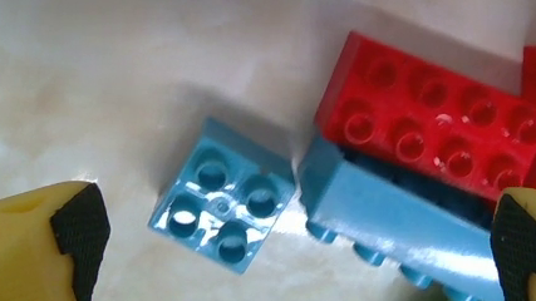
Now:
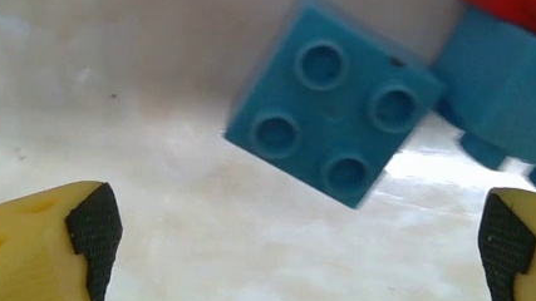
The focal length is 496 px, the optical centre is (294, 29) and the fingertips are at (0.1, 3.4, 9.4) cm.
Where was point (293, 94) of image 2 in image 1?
[196, 194]
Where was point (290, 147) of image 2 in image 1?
[194, 232]
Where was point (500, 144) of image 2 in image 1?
[330, 228]
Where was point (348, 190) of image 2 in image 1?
[234, 261]
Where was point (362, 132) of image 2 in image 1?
[242, 220]
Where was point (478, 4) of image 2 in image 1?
[320, 129]
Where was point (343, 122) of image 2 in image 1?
[229, 213]
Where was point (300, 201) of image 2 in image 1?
[207, 271]
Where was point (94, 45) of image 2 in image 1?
[57, 160]
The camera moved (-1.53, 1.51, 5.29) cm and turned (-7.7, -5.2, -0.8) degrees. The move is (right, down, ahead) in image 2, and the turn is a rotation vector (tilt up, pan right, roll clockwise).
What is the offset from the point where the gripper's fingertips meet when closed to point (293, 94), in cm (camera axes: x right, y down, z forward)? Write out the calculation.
Match in image 1: (196, 194)
Lens distortion: small
Without the rotation = (196, 194) rotated by (7.7, 5.2, 0.8) degrees = (243, 120)
Parallax in x = 243 - 293 = -50 px
Pixels from centre = 243 - 294 = -51 px
Depth = (focal length × move right - pixels from centre × move ahead) / parallax = (496 × (-1.53) - (-51) × 5.29) / (-50) = (-758.88 - (-269.79)) / (-50) = -489.09 / (-50) = 9.8 cm
Right of the camera = (x - centre x) × depth / focal length = (293 - 294) × 9.8 / 496 = 0.0 cm
Down from the camera = (y - centre y) × depth / focal length = (94 - 29) × 9.8 / 496 = 1.3 cm
Offset = (right, down, depth) - fingertips = (0.0, 1.3, 9.8) - (0.1, 3.4, 9.4) = (-0.1, -2.1, 0.4) cm
Would closing now pinch that exact spot? maybe
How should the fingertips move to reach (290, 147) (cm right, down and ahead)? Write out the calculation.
Match in image 1: (194, 232)
Lens distortion: small
Without the rotation = (194, 232) rotated by (7.7, 5.2, 0.8) degrees = (241, 155)
Parallax in x = 241 - 290 = -49 px
Pixels from centre = 241 - 294 = -53 px
Depth = (focal length × move right - pixels from centre × move ahead) / parallax = (496 × (-1.53) - (-53) × 5.29) / (-49) = (-758.88 - (-280.37)) / (-49) = -478.51 / (-49) = 9.8 cm
Right of the camera = (x - centre x) × depth / focal length = (290 - 294) × 9.8 / 496 = -0.1 cm
Down from the camera = (y - centre y) × depth / focal length = (147 - 29) × 9.8 / 496 = 2.3 cm
Offset = (right, down, depth) - fingertips = (-0.1, 2.3, 9.8) - (0.1, 3.4, 9.4) = (-0.2, -1.1, 0.4) cm
Would closing now pinch that exact spot? maybe
